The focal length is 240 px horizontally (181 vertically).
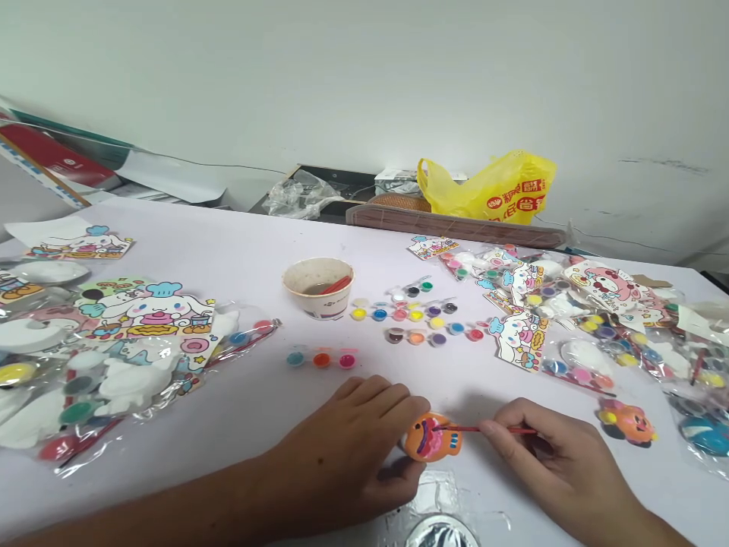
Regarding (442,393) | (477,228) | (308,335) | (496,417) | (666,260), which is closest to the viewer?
(496,417)

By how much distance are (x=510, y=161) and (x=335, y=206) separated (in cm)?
46.1

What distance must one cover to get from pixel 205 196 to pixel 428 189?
3.056 ft

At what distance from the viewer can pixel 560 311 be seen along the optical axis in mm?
291

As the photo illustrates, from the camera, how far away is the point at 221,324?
287 millimetres

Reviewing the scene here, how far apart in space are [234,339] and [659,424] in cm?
47.7

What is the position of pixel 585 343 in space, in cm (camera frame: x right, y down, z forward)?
(27.8, 11.7, 26.2)

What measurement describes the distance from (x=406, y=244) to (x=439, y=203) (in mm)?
205

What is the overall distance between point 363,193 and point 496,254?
1.936 ft

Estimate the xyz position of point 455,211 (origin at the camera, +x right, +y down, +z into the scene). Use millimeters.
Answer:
(209, -188, 515)

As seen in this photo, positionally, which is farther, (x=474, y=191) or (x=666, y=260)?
(x=666, y=260)

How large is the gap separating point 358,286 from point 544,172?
1.738 feet

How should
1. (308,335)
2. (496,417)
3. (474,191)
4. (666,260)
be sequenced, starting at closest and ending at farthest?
(496,417) < (308,335) < (474,191) < (666,260)

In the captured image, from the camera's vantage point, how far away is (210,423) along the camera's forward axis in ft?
0.752

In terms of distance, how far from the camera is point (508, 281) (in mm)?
338

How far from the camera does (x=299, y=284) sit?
30.1cm

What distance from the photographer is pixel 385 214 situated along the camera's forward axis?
1.369 ft

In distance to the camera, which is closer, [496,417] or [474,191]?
[496,417]

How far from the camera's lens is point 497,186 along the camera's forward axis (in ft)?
1.609

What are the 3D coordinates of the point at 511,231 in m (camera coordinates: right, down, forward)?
(0.277, -0.105, 0.409)

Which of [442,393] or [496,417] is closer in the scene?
[496,417]

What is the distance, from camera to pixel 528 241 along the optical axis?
0.431m

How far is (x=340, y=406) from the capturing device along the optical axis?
207mm
